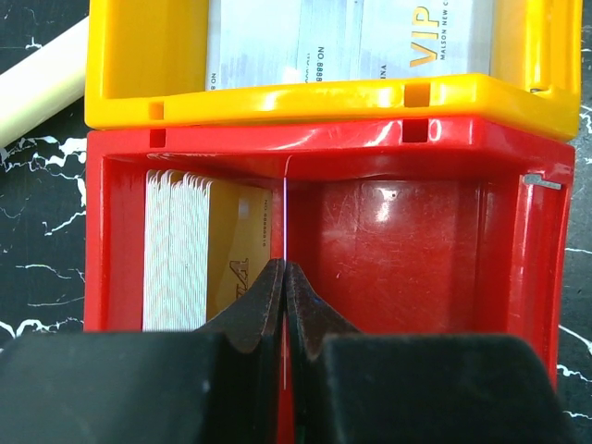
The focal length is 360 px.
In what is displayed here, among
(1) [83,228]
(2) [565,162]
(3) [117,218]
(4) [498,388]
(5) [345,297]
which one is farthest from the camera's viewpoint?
(1) [83,228]

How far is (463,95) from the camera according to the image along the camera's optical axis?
0.326 ft

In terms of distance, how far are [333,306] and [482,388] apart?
16.0cm

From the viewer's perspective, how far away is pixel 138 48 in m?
0.157

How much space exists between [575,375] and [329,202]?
0.445 feet

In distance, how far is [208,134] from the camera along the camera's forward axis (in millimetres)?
129

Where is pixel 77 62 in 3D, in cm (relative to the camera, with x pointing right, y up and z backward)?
(-12.3, 9.4, -20.7)

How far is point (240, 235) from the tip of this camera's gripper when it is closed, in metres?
0.035

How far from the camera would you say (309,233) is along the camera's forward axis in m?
0.192

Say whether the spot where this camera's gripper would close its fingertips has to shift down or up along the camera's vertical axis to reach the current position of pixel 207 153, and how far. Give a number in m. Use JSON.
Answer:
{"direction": "up", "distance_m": 0.044}

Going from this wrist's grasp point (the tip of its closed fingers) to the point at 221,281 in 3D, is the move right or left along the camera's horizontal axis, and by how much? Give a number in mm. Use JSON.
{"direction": "left", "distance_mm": 28}

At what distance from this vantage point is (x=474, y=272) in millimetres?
168

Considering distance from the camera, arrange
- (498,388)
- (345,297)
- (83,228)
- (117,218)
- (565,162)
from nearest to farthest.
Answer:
(498,388)
(565,162)
(117,218)
(345,297)
(83,228)

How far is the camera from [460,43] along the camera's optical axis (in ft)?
0.525

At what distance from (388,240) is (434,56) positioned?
0.087m

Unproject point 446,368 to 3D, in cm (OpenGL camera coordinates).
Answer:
(1.4, -1.3, -3.2)

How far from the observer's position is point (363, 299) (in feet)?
0.609

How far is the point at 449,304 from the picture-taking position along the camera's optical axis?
0.173 metres

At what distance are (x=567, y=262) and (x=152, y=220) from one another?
18.7 cm

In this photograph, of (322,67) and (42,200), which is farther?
(42,200)

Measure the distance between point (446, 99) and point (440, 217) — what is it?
0.084 metres

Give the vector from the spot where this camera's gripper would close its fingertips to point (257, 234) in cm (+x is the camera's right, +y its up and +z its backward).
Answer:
(-1.4, 1.3, -3.7)

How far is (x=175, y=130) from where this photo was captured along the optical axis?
133 millimetres

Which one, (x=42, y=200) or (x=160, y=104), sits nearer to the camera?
(x=160, y=104)

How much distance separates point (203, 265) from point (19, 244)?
0.193 m

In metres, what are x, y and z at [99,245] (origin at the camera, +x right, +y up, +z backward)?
(-0.078, -0.009, -0.149)
